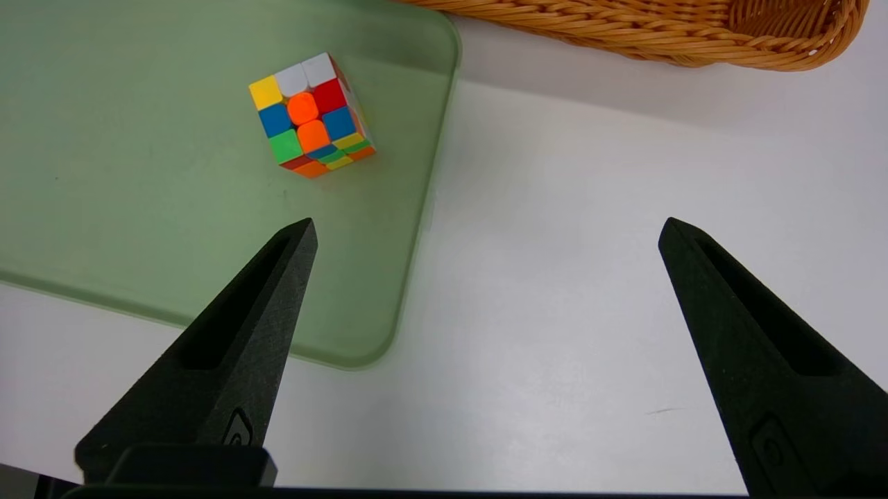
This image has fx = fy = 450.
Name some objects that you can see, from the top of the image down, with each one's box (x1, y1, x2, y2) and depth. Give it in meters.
green tray: [0, 0, 459, 369]; 0.344 m
rubik's cube: [249, 53, 376, 178]; 0.279 m

